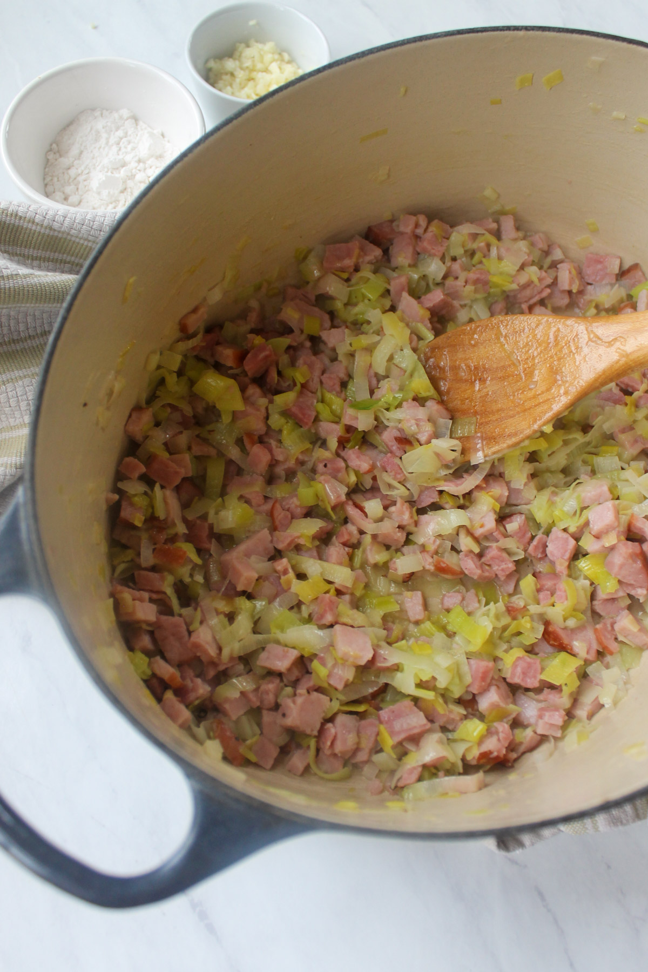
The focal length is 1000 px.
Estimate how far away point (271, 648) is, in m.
0.37
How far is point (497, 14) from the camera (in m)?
0.49
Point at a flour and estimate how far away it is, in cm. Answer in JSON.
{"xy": [104, 160], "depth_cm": 45.4}
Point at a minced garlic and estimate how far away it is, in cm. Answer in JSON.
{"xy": [251, 70], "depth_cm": 47.4}
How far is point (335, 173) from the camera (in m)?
0.40
